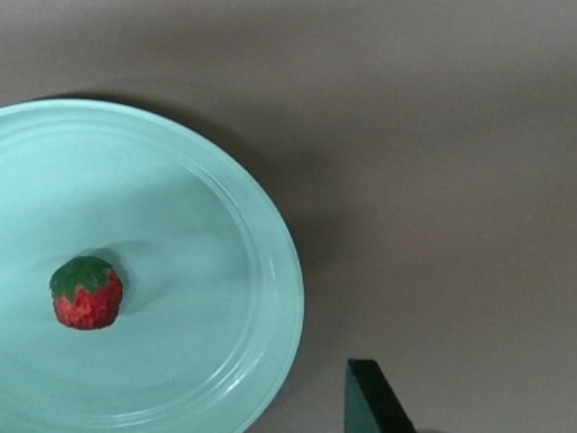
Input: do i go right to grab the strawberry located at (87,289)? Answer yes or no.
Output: No.
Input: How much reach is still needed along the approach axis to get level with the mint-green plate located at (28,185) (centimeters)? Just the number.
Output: 11.2
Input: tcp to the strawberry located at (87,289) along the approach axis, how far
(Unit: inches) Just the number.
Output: 3.7
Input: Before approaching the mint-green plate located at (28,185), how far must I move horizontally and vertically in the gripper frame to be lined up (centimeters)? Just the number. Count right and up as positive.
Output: (-7.1, 3.4)
